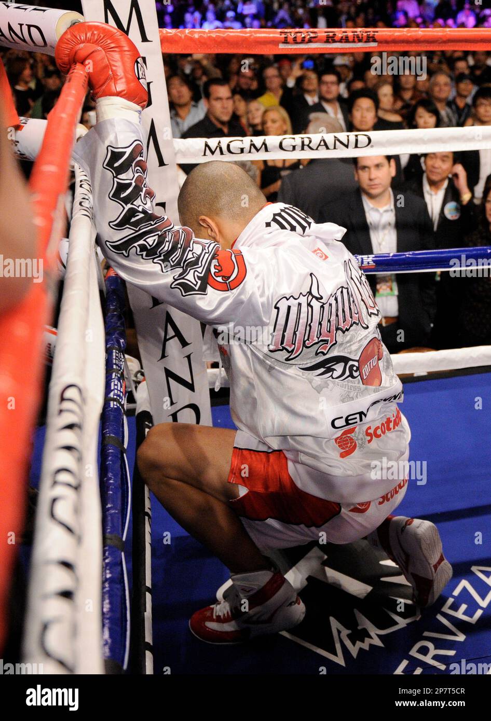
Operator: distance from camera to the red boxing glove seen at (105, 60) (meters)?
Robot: It's about 1.931 meters away.
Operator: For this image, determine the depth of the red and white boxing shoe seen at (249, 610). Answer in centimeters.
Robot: The camera is 217.6 centimeters from the red and white boxing shoe seen at (249, 610).
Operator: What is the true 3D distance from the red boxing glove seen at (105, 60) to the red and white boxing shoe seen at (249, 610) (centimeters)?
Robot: About 124.7 centimeters apart.
